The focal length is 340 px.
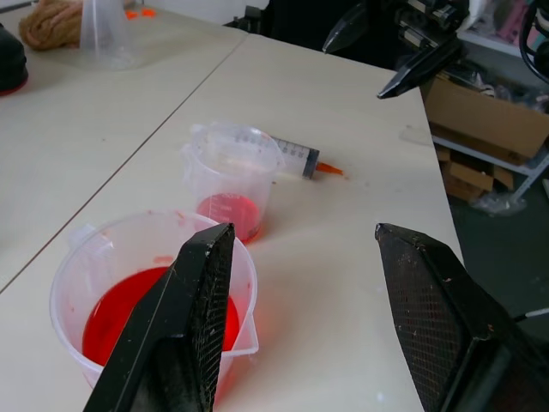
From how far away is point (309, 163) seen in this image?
15.52 inches

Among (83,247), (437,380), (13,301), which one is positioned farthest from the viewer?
(13,301)

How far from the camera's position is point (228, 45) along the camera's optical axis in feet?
2.288

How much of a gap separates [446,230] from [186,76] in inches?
17.77

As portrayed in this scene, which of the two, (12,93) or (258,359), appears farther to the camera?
(12,93)

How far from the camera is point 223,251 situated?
8.8 centimetres

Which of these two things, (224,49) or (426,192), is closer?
(426,192)

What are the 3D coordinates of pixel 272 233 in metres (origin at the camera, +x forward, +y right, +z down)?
(0.344, -0.002, 0.027)

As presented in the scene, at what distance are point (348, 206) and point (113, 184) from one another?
258 millimetres

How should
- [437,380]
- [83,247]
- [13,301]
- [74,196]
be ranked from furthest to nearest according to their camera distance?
[74,196] > [13,301] > [83,247] > [437,380]

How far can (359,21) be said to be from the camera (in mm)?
295

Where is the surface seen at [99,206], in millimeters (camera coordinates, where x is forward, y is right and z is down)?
(328, -170, 0)

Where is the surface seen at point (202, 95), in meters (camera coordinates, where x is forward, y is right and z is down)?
(0.520, -0.110, -0.171)

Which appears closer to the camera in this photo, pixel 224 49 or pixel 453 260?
pixel 453 260

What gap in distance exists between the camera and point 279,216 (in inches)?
14.20

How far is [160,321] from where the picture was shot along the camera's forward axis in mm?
61

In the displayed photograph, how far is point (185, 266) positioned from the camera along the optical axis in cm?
7.2

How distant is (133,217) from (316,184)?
0.256m

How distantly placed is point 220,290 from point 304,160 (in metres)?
0.324

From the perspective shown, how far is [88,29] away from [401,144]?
49.6 cm

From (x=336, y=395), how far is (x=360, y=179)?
0.878ft

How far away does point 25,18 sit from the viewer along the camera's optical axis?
0.498 meters

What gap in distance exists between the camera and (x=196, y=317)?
0.209 ft
